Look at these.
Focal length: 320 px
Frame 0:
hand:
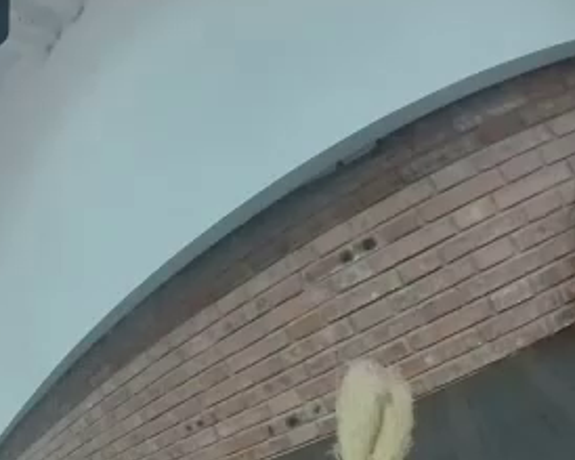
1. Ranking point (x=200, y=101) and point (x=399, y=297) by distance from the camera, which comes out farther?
point (x=200, y=101)
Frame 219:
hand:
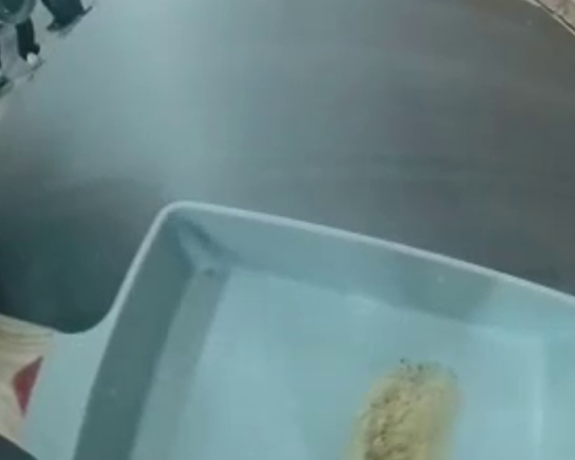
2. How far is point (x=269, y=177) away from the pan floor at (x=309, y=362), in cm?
10.6 cm
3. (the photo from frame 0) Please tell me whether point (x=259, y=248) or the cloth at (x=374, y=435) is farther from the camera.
point (x=259, y=248)
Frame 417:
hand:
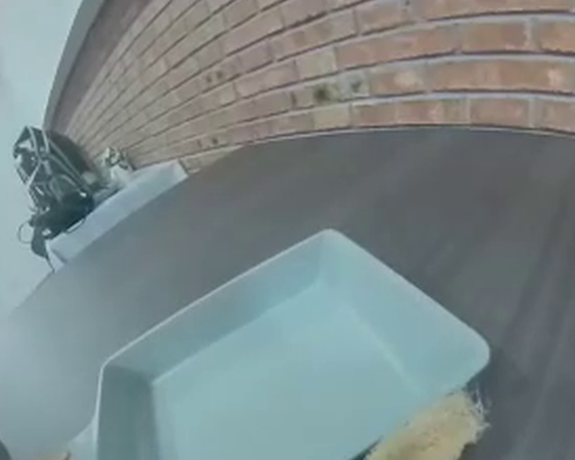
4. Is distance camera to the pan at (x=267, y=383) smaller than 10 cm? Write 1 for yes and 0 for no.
0
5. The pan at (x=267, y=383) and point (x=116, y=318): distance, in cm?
25.0 cm
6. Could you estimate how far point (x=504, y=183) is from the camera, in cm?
29.9 cm
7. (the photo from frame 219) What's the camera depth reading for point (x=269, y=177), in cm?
18.6 cm
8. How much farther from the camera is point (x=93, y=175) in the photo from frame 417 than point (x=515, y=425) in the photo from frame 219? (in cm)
134.7 cm
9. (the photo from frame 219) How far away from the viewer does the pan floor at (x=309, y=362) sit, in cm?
12.1 cm
